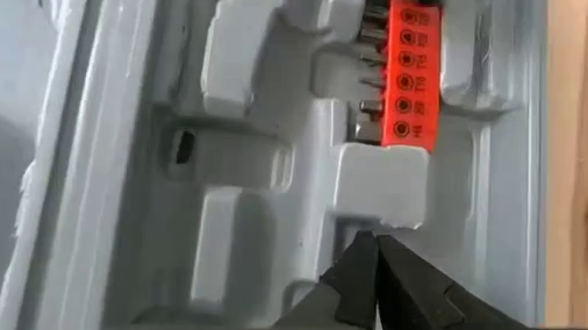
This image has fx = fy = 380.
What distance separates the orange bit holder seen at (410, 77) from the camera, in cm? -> 11.6 cm.
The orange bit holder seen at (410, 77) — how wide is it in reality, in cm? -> 1.7 cm.
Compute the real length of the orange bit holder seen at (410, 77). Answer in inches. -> 1.8 in.
